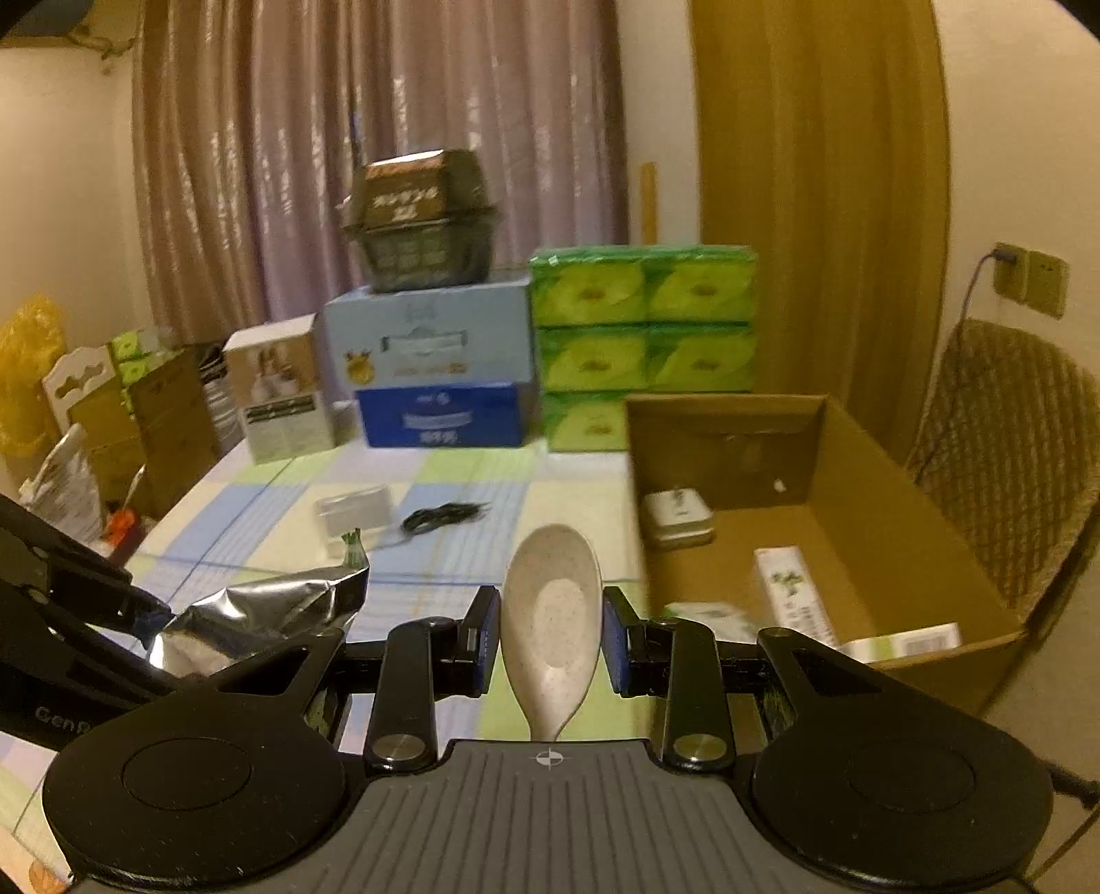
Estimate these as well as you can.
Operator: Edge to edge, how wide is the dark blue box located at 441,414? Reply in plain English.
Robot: Close to 8.5cm.
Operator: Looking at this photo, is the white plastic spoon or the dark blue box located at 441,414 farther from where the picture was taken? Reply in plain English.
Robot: Looks like the dark blue box.
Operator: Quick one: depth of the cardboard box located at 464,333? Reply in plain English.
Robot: Around 61.7cm.
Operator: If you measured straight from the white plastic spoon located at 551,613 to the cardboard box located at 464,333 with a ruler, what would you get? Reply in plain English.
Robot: Looks like 52.7cm.
